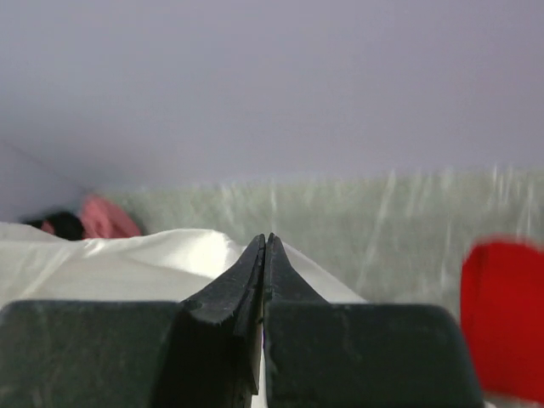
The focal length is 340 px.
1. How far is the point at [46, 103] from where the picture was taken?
about 593mm
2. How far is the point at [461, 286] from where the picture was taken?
about 495mm
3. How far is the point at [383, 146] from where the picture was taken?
about 563mm
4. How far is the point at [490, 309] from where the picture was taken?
about 452mm
